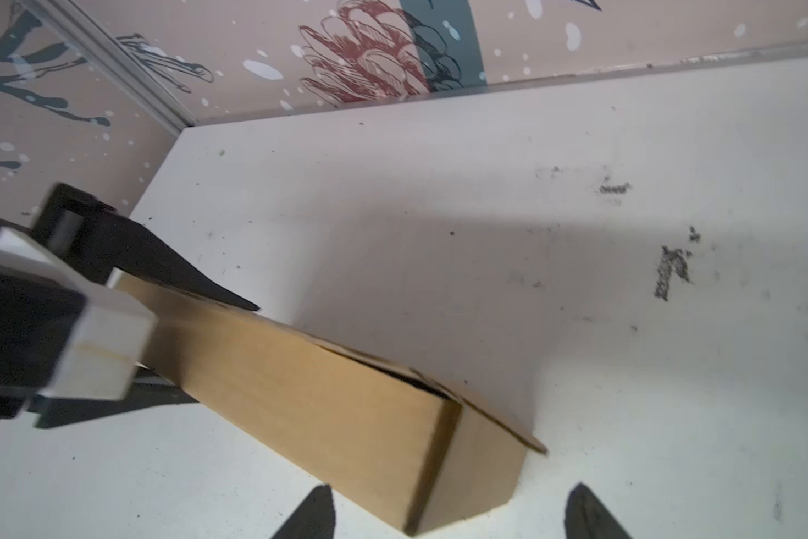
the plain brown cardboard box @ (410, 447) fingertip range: 0.05 m
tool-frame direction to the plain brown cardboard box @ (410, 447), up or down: down
